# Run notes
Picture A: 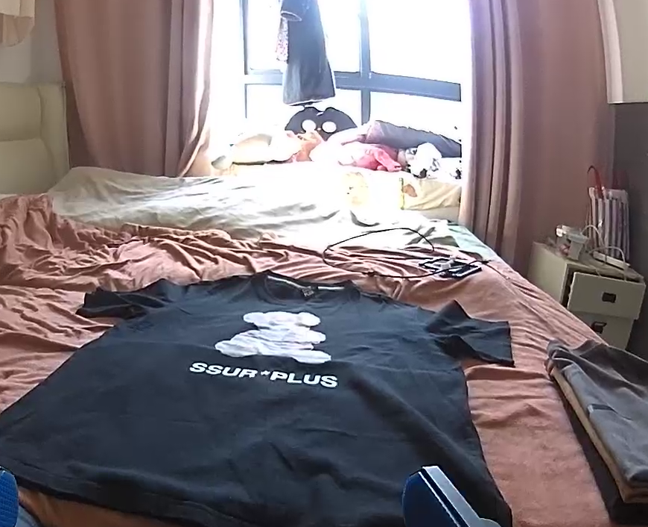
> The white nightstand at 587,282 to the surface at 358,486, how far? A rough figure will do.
5 ft
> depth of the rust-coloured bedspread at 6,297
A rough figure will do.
3 ft
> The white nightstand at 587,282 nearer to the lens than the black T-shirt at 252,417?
no
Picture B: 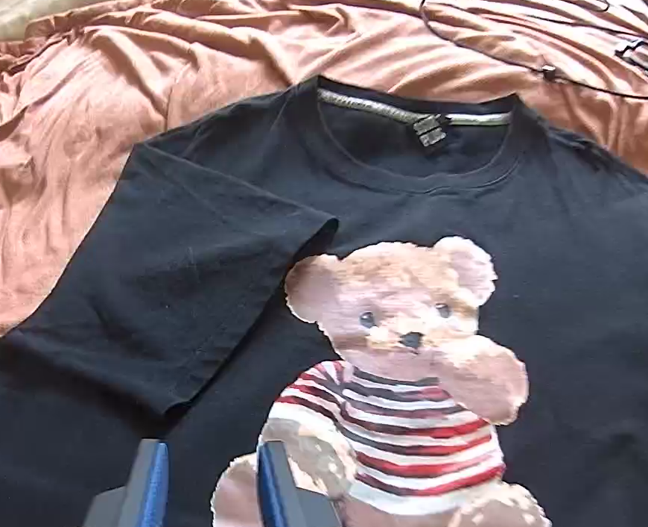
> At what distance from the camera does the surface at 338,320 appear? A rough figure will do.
1 ft
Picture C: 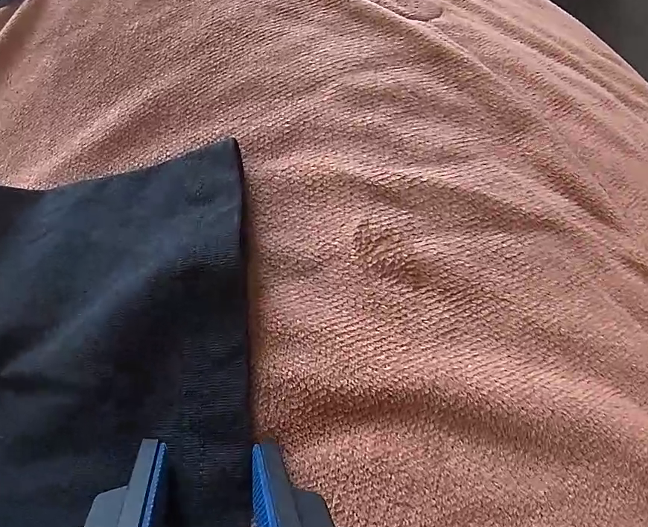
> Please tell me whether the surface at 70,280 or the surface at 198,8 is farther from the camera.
the surface at 198,8
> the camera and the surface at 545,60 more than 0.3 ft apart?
yes
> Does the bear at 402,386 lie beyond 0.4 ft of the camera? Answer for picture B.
yes
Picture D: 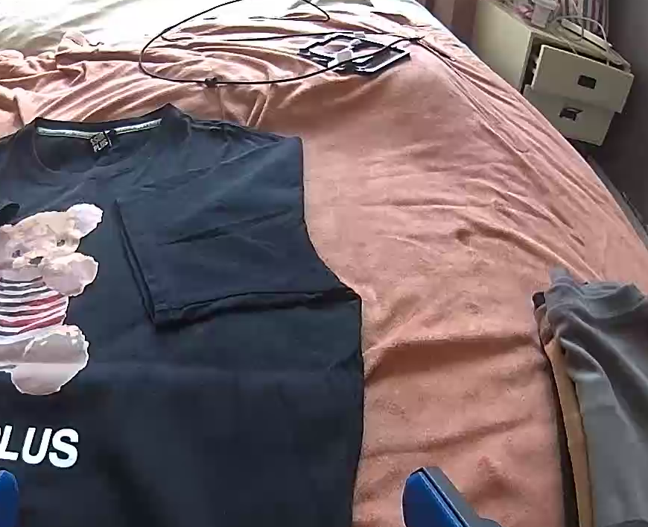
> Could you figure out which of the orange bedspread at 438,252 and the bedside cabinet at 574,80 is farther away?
the bedside cabinet
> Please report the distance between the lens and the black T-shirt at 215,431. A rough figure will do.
1 ft
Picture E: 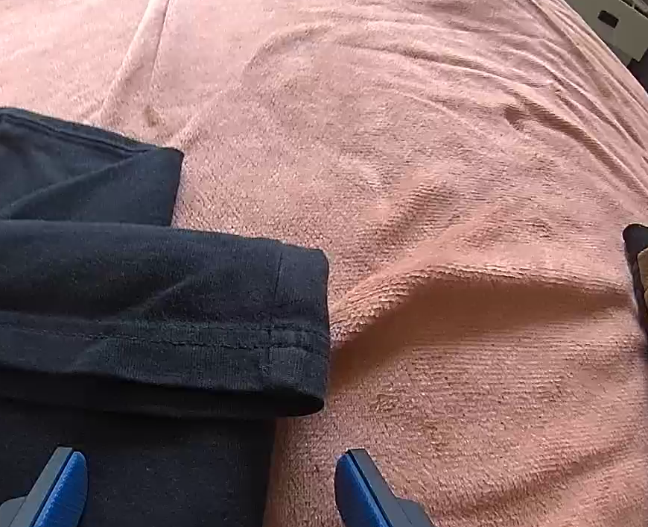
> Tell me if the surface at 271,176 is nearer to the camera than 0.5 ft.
no
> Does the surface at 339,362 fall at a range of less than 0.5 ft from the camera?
no
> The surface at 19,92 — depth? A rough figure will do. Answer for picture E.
1 ft
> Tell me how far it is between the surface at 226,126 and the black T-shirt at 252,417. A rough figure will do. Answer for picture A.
6 ft
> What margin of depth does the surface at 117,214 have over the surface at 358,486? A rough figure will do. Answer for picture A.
4 ft
